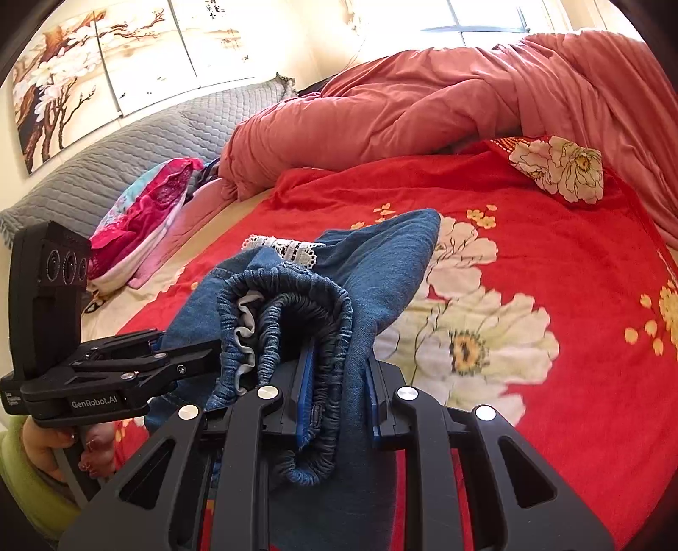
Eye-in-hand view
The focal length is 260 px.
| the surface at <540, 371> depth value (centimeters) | 14 |
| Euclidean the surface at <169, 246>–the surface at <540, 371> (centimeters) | 91 |
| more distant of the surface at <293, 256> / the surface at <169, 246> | surface at <169, 246> |
